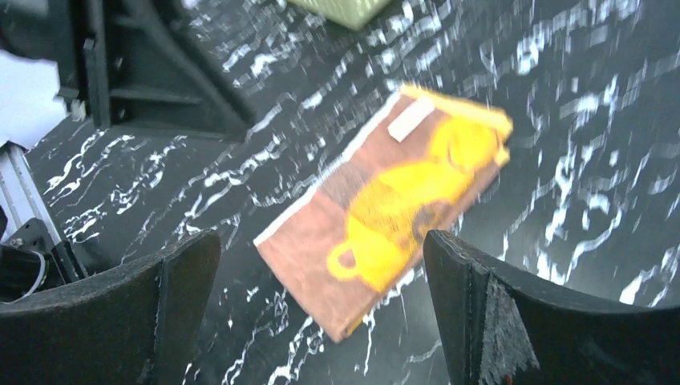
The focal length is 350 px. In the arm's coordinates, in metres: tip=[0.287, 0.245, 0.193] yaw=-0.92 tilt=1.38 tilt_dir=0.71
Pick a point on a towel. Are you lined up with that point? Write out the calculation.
Towel: at (411, 172)
Going straight down, the gripper lands at: (391, 310)
Gap right in the image: about 0.034 m
Gap up in the image: about 0.124 m
Image right, in the arm's axes = (cos(yaw), sin(yaw)) = (cos(-0.92), sin(-0.92)) = (0.606, -0.796)
Image up, in the arm's axes = (-sin(yaw), cos(yaw)) = (0.796, 0.606)
Move = gap right * image right + gap up * image up = 0.034 * (0.606, -0.796) + 0.124 * (0.796, 0.606) = (0.119, 0.048) m
Goal = tip + move = (0.287, 0.245) + (0.119, 0.048) = (0.406, 0.293) m
Distance to move = sqrt(0.119^2 + 0.048^2) = 0.128 m
Lined up (within 0.02 m)? 0.128 >= 0.02, so no
